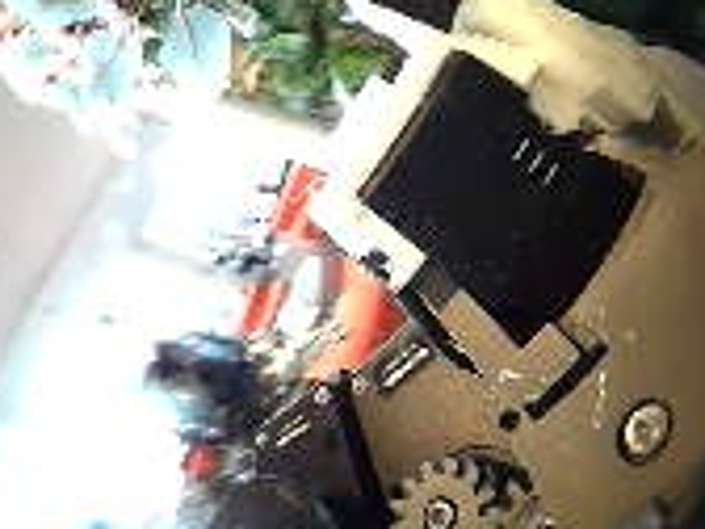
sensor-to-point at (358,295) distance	1.4 meters.
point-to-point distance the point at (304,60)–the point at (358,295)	0.9 meters.
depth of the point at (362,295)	1.3 meters.
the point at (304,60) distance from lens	0.9 meters.
